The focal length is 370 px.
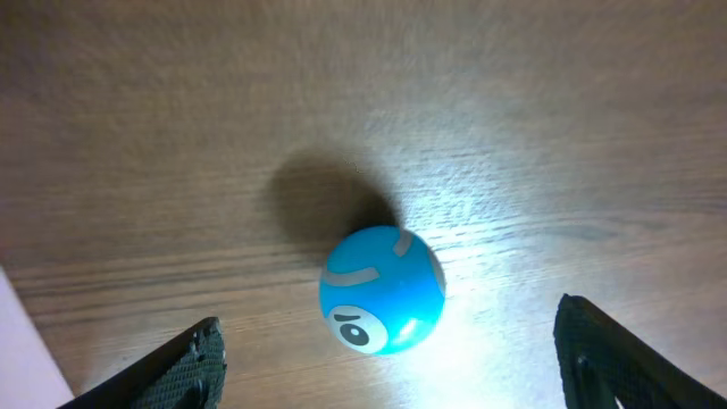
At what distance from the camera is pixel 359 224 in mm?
192

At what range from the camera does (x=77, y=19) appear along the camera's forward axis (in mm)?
125

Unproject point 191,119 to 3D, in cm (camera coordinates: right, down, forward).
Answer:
(-6.9, -3.4, 14.9)

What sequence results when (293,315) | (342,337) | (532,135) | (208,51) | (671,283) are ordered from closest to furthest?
(208,51) < (342,337) < (532,135) < (293,315) < (671,283)

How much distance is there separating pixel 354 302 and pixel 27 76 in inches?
5.75

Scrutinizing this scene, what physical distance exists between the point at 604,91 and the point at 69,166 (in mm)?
247

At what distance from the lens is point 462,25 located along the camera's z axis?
15.3 centimetres

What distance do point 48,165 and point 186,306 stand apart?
0.091 m

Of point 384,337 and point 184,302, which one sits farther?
point 184,302

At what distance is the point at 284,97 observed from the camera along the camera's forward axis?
0.152m

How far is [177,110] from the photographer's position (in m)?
0.146

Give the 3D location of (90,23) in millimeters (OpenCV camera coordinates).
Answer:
(-94, -62, 127)

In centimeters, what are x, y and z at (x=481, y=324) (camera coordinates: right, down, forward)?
(8.4, 8.4, 25.5)

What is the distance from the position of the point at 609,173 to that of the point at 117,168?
9.92 inches

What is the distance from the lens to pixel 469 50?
0.159 meters

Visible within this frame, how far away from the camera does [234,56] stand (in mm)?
141

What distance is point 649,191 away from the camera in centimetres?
22.6

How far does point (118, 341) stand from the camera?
0.642 feet

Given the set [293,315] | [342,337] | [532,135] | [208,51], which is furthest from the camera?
[293,315]

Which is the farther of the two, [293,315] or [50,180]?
[293,315]

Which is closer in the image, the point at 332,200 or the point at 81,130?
the point at 81,130

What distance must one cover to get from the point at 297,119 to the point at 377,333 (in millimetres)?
96

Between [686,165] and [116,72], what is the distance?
302 millimetres
